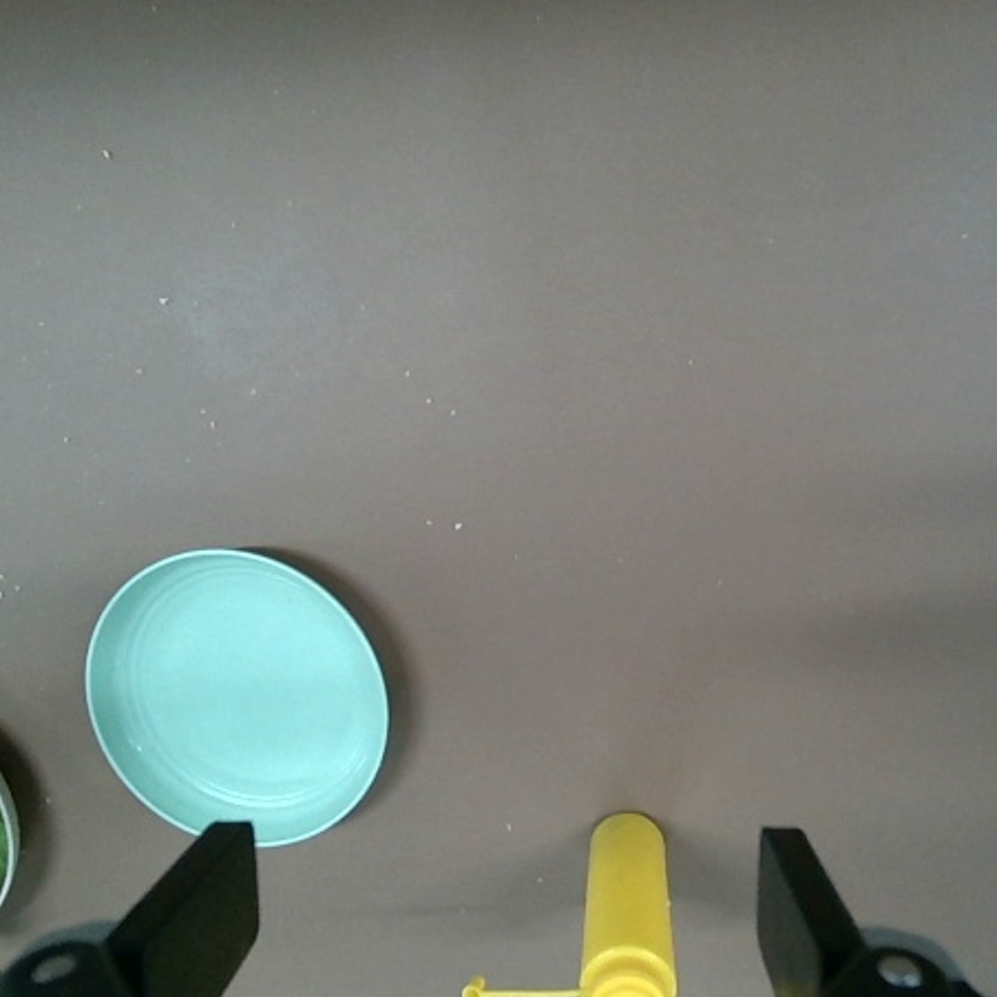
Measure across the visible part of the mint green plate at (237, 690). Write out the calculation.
Actual size ≈ 19.8 cm
Opposite edges: (88, 666), (387, 724)
Size in pixels = √((387 − 88)² + (724 − 666)²) = 305 px
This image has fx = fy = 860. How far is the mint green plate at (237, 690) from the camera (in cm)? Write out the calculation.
Distance = focal length × actual size ÷ size in pixels = 860 × 19.8 ÷ 305 = 55.8 cm
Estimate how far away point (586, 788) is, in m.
0.549
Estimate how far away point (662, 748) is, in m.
0.538
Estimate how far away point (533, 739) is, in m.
0.546
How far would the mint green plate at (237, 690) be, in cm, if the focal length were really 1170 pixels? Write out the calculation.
Distance = focal length × actual size ÷ size in pixels = 1170 × 19.8 ÷ 305 = 76.0 cm
